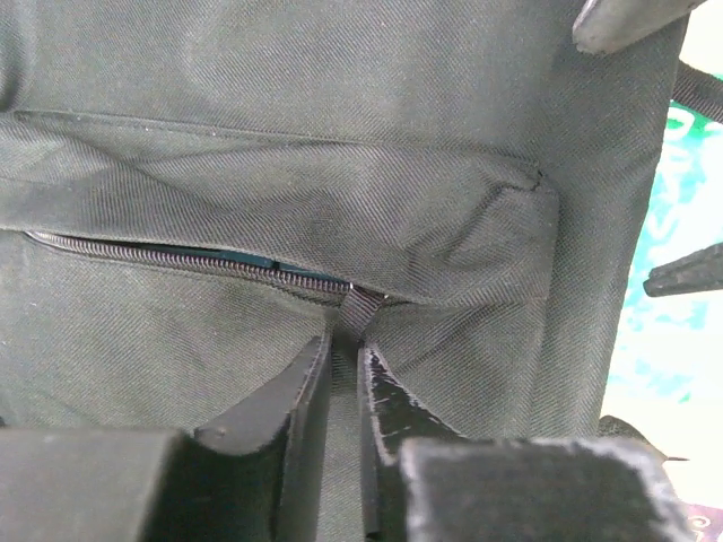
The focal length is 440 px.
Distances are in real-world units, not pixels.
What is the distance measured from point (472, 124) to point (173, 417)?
0.154m

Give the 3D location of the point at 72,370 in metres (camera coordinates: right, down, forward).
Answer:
(-0.110, 0.036, 0.162)

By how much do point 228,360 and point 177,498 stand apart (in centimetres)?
13.4

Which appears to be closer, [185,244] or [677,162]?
[185,244]

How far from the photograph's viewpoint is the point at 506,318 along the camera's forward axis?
0.147 m

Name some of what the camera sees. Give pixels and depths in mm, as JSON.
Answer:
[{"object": "student bag", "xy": [281, 89], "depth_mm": 157}, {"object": "pocket zip", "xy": [181, 258], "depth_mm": 141}]

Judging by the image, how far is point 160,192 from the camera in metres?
0.157

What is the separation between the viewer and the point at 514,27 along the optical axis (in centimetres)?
14.2

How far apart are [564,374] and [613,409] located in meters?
0.061

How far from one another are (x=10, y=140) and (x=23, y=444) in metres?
0.193

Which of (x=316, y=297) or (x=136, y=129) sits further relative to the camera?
(x=136, y=129)

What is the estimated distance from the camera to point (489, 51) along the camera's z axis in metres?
0.145

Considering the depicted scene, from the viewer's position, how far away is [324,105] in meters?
0.156

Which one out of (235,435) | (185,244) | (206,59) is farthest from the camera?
(206,59)

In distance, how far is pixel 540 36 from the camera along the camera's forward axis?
141 millimetres

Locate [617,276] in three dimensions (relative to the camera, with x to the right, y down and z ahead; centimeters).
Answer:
(8.0, 0.0, 14.0)

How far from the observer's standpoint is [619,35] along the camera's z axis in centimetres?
10.6

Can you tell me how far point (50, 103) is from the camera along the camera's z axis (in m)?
0.178
